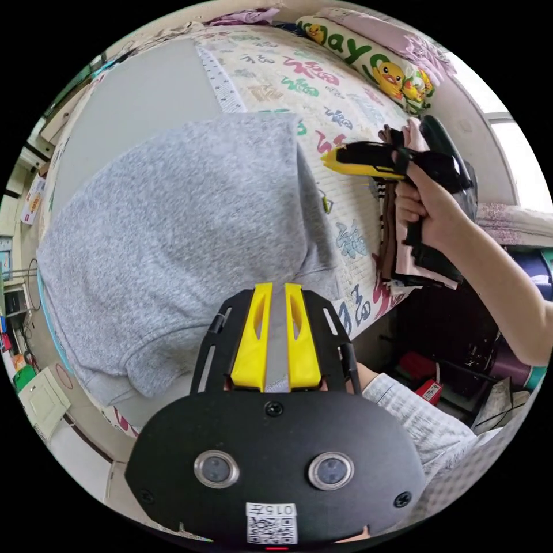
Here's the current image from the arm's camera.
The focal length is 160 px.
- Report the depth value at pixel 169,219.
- 17.1 centimeters
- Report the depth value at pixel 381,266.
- 32.4 centimeters
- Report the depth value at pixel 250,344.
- 7.7 centimeters
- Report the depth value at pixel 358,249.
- 30.0 centimeters
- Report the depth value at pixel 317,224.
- 25.0 centimeters
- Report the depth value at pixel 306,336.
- 8.1 centimeters
